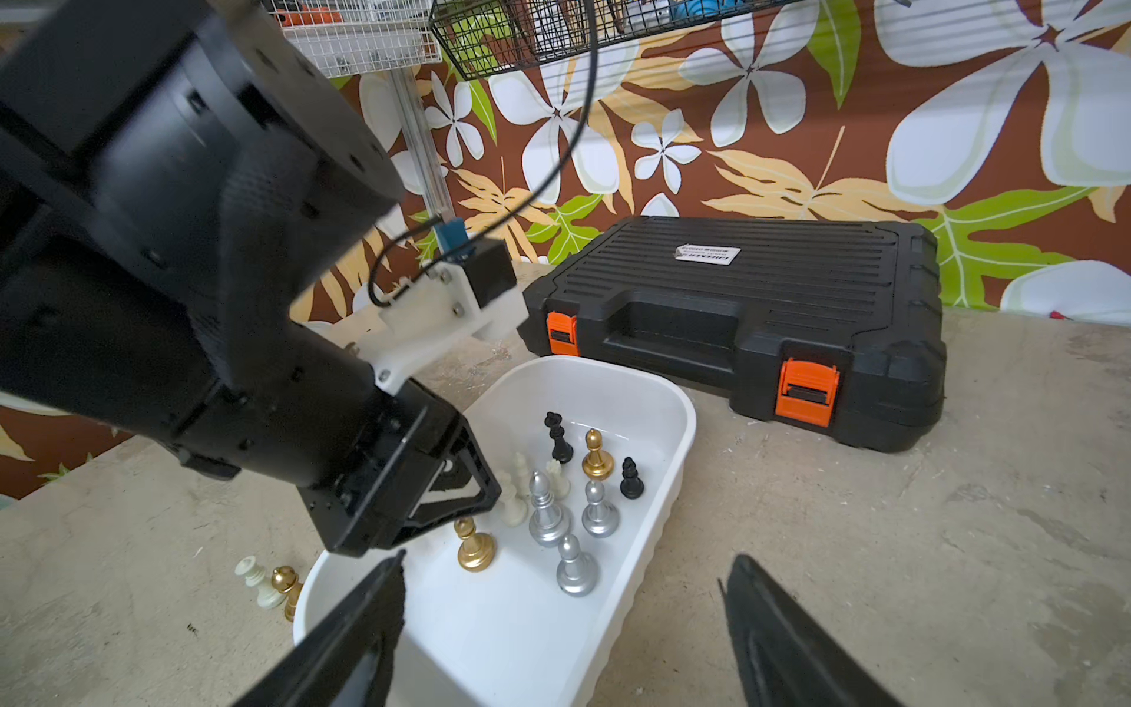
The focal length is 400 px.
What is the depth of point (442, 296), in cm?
20.2
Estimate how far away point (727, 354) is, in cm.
34.5
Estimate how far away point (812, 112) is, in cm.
43.7
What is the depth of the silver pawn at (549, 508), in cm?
28.4
